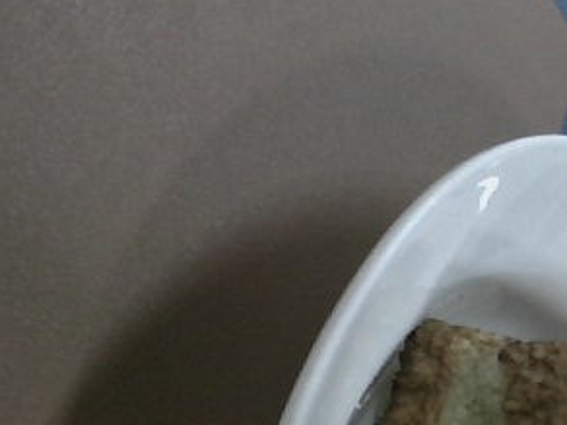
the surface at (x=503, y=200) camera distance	198mm
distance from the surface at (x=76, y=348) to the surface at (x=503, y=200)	99mm
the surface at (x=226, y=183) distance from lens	177mm
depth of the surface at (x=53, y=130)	149mm
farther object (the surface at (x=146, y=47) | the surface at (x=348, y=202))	the surface at (x=348, y=202)
